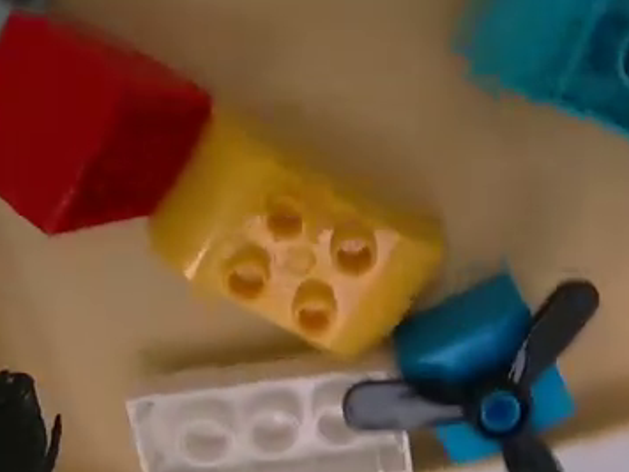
Q: To swap the white studded block at (262,441) and the dark three-bladed propeller at (499,407), which way should someone at the camera slide the white studded block at (262,441), left or right?
[A] left [B] right
A: [B] right
Q: Someone facing the camera is told to glance toward the red block at (78,126). With 12 o'clock straight ahead, should they glance nearer 3 o'clock or 9 o'clock?
[A] 3 o'clock [B] 9 o'clock
A: [A] 3 o'clock
Q: If a gripper meant to grasp the rightmost of the white studded block at (262,441) or the red block at (78,126) in the image slipped onto the other one, which did it end up grasping?
[A] the red block [B] the white studded block
A: [A] the red block
Q: Seen by the camera, which item is not farther right, the yellow four-studded block at (297,248) or the dark three-bladed propeller at (499,407)?
[A] the dark three-bladed propeller [B] the yellow four-studded block
A: [B] the yellow four-studded block
